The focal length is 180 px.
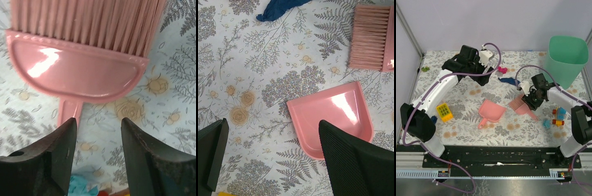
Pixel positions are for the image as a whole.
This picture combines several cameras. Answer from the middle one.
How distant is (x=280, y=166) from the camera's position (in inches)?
14.47

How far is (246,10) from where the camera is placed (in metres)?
0.338

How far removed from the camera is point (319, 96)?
1.179 feet

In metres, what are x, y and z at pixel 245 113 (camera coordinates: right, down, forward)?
(-0.105, 0.032, 0.354)

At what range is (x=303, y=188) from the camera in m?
0.374

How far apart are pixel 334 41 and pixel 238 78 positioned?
0.672ft

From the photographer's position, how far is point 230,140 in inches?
14.03

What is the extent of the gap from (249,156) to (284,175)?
85mm

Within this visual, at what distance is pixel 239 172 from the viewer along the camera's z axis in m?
0.363

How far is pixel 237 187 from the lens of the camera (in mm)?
366

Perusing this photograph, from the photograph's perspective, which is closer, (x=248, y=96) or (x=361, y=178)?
(x=361, y=178)

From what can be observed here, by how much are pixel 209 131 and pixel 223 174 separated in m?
0.314

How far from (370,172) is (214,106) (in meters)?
0.342

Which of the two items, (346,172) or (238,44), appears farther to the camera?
(238,44)

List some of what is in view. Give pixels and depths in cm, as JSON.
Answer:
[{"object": "pink dustpan", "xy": [333, 114], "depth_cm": 36.3}, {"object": "dark blue scrap", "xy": [276, 8], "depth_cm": 33.4}]

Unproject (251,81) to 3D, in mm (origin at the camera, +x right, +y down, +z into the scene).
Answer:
(-93, -34, 349)

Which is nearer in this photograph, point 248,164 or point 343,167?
point 343,167

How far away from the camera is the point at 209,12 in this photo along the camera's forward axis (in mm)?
334
